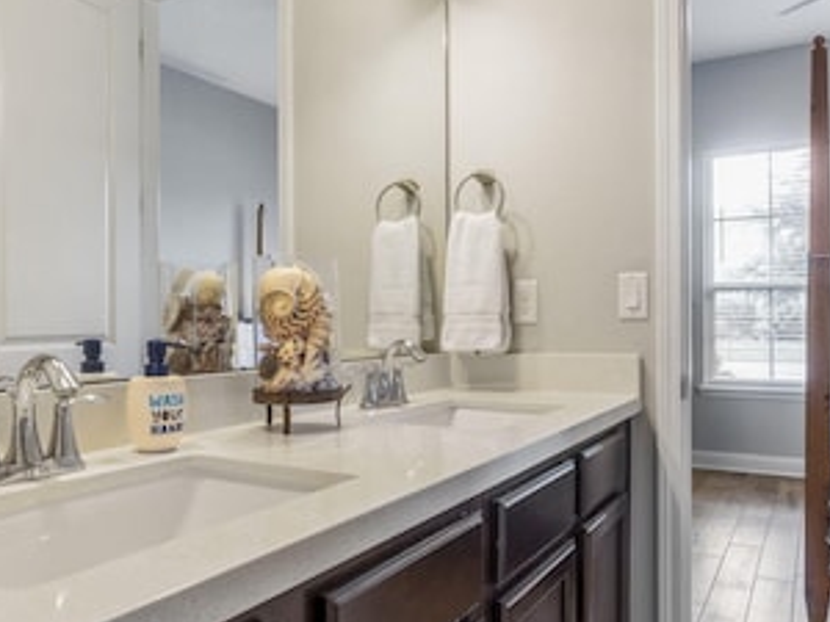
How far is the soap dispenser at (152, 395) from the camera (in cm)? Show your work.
Edges: (155, 339), (155, 453)
Actual size ≈ 17.1 cm
Size in pixels = 453 - 339 = 114 px
Focal length ≈ 740 px
Distance from the camera = focal length * actual size / size in pixels = 740 * 17.1 / 114 = 111.0 cm
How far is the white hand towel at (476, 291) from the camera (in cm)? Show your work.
Edges: (476, 211), (475, 353)
Actual size ≈ 37.4 cm
Size in pixels = sqrt((476 - 475)^2 + (353 - 211)^2) = 142 px
Distance from the camera = focal length * actual size / size in pixels = 740 * 37.4 / 142 = 194.9 cm
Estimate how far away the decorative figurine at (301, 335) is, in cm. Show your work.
Edges: (293, 264), (297, 391)
Actual size ≈ 23.3 cm
Size in pixels = sqrt((297 - 293)^2 + (391 - 264)^2) = 127 px
Distance from the camera = focal length * actual size / size in pixels = 740 * 23.3 / 127 = 135.8 cm
